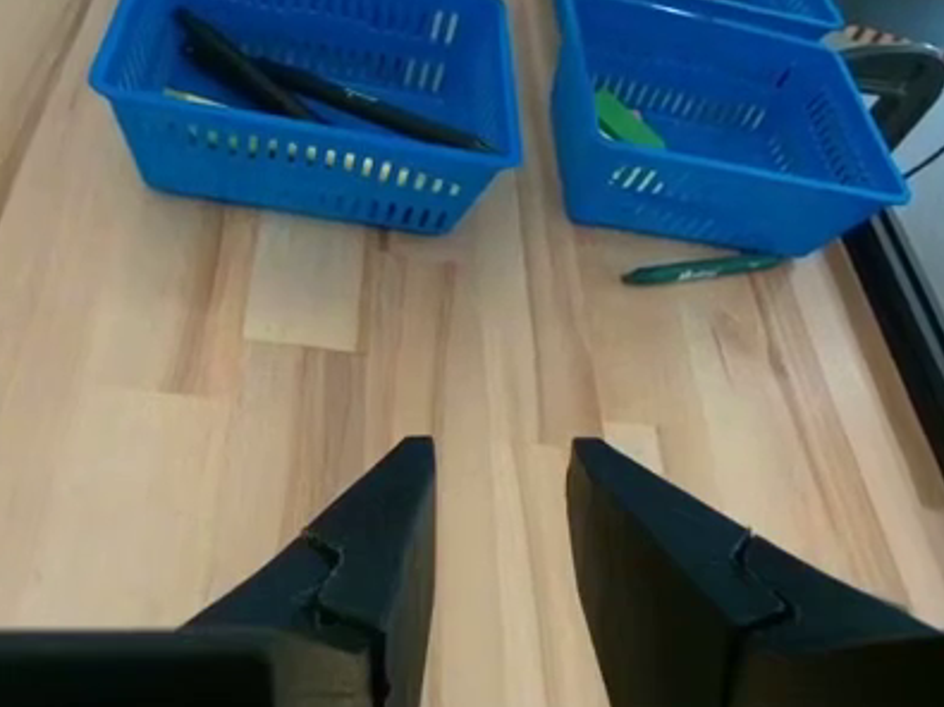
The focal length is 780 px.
**Question:** to point at the blue bin at column 381, row 27 how must the gripper move in left right and up down
**Answer:** Left: 3.5 centimetres / up: 6.3 centimetres

**Question:** Along the approach axis only, how far from the fingertips to the blue bin at column 381, row 27?
**Answer:** Approx. 28.7 centimetres

